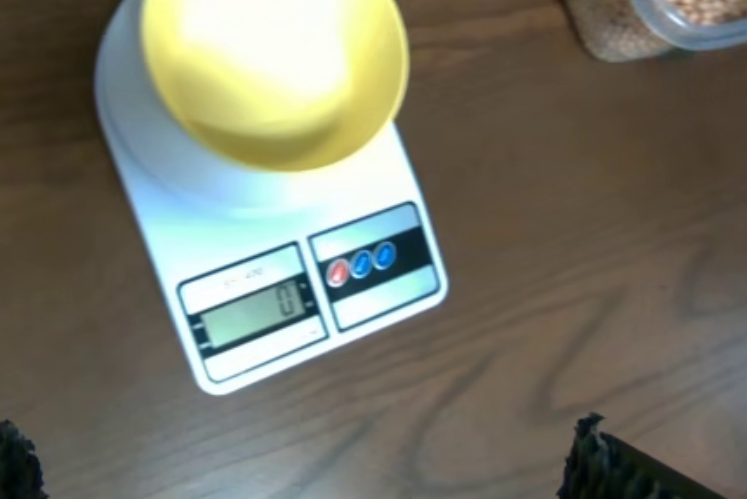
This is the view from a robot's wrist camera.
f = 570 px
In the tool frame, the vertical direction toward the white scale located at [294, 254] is down.
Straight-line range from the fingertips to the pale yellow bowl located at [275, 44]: 9.5 inches.
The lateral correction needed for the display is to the left.
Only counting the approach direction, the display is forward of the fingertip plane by 7.3 inches.
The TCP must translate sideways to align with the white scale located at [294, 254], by 0.2 inches to the left.
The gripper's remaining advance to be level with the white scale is 7.9 inches.
